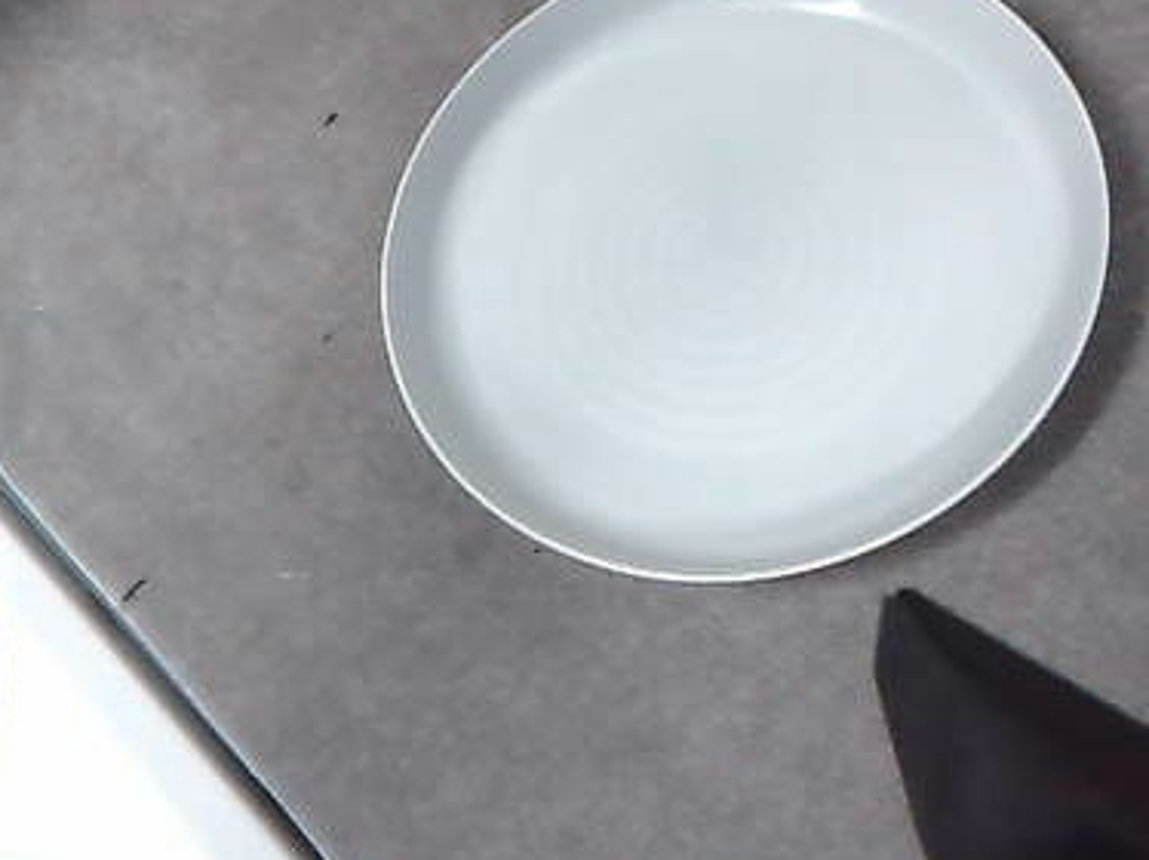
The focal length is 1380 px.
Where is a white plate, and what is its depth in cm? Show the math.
Pixel: (751, 231)
Opposite edges: (415, 421), (1075, 91)
Apparent span = √((1075 - 415)² + (421 - 91)²) = 738 px
Real span ≈ 18.6 cm
Depth = focal length × real span / apparent span = 1380 × 18.6 / 738 = 34.8 cm
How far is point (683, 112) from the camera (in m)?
0.393
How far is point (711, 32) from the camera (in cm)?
39.9
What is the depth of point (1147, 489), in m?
0.315
